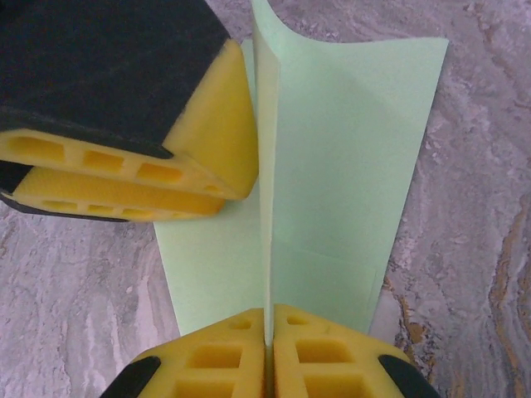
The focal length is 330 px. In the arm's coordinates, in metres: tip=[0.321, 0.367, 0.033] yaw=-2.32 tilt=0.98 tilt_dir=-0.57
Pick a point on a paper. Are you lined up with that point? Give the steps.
Paper: at (343, 108)
Spot straight below the gripper: (280, 328)
Gap right in the image ≈ 0.031 m
Gap up in the image ≈ 0.081 m
Image right, in the arm's axes = (cos(yaw), sin(yaw)) = (cos(-2.32), sin(-2.32)) = (-0.681, -0.732)
Image up, in the arm's axes = (-sin(yaw), cos(yaw)) = (0.732, -0.681)
Move = gap right × image right + gap up × image up = 0.031 × (-0.681, -0.732) + 0.081 × (0.732, -0.681) = (0.038, -0.078) m
New position = tip + move = (0.321, 0.367) + (0.038, -0.078) = (0.359, 0.289) m
Length of the move = √(0.038² + (-0.078)²) = 0.087 m
Lined up (within 0.02 m)? 0.087 ≥ 0.02, so no
